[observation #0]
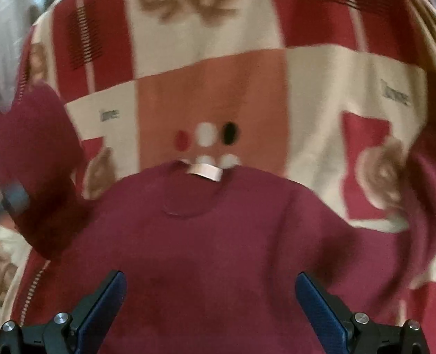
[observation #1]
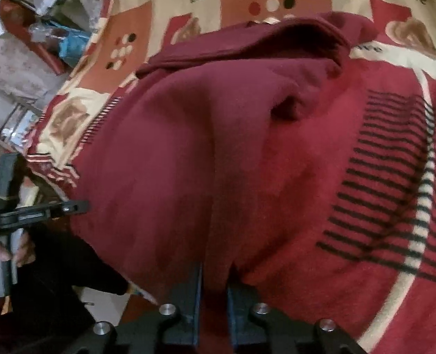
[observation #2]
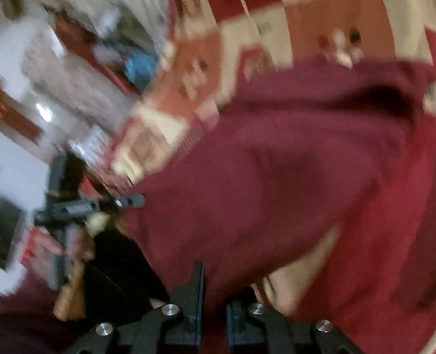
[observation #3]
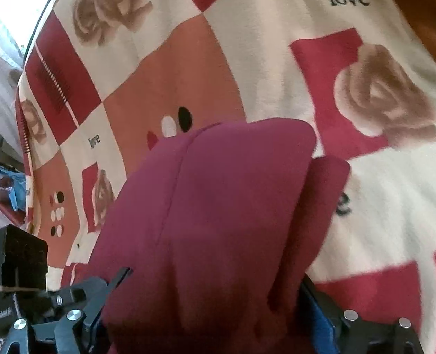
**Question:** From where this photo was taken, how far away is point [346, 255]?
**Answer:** 3.9 in from the camera.

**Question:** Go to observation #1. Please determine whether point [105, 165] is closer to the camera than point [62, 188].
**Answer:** Yes.

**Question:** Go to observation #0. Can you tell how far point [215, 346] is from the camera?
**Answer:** 5.4 in, roughly.

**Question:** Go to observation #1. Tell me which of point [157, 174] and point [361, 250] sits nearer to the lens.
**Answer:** I'd say point [361, 250].

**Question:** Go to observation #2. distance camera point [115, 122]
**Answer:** It's about 60.3 in away.

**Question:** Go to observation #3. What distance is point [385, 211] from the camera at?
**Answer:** 3.8 in from the camera.

